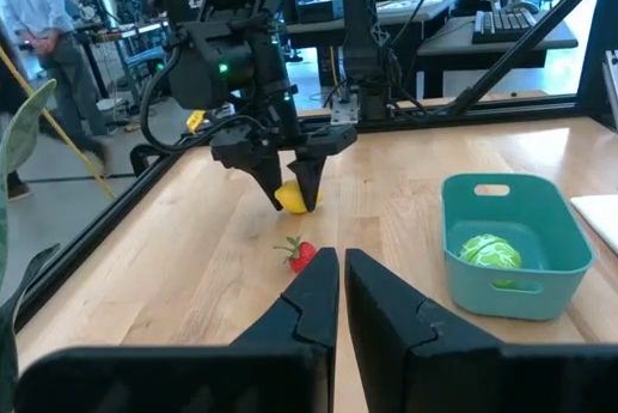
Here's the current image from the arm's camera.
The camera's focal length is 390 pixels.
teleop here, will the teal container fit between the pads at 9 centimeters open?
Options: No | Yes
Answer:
No
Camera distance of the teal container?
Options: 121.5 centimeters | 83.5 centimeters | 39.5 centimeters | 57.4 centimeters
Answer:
39.5 centimeters
